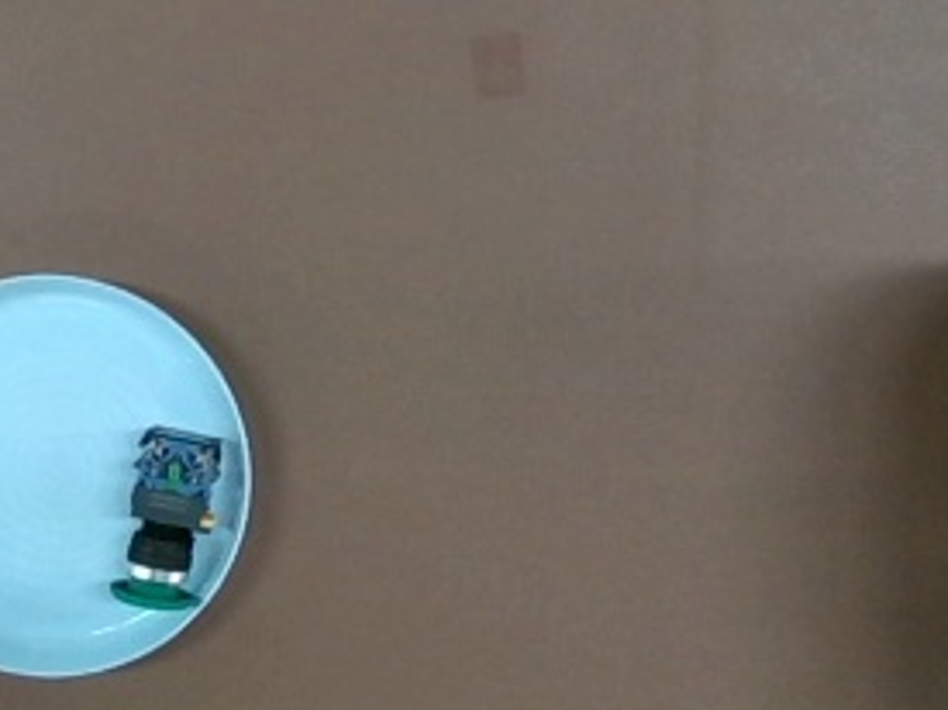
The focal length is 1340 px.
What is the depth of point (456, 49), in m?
0.614
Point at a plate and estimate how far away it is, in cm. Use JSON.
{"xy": [5, 411], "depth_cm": 62.1}
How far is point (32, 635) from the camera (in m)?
0.619
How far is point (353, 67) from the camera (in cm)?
61.5
